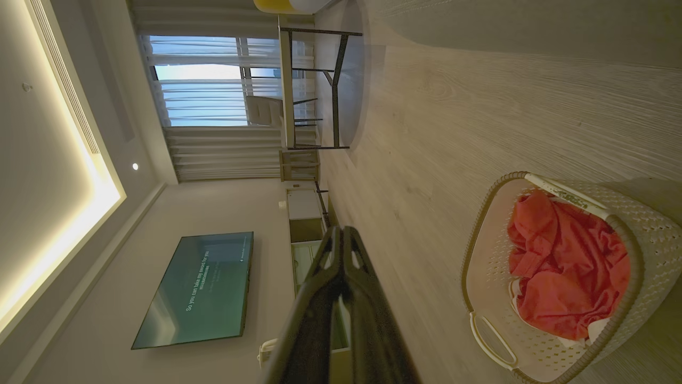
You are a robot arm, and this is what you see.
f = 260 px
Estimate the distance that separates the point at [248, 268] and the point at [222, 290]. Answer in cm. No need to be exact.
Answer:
I get 33 cm.
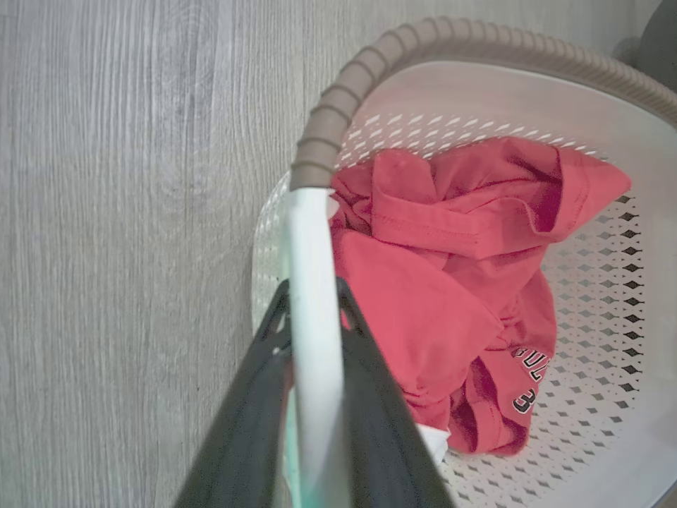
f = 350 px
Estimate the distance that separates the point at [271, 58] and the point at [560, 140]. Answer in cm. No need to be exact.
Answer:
I get 20 cm.
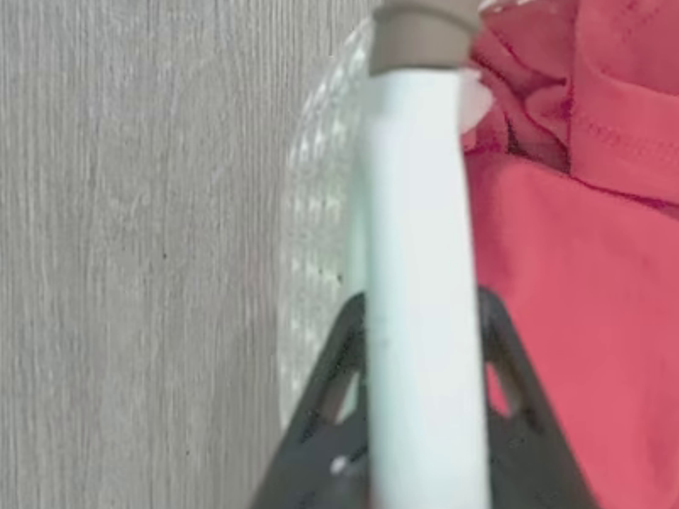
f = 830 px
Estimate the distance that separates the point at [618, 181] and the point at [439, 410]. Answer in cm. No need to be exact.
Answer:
I get 13 cm.
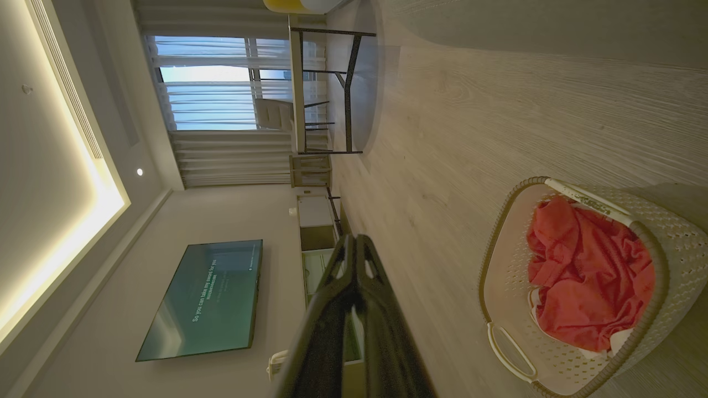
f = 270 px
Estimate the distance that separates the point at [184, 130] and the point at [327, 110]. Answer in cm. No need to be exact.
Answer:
I get 219 cm.
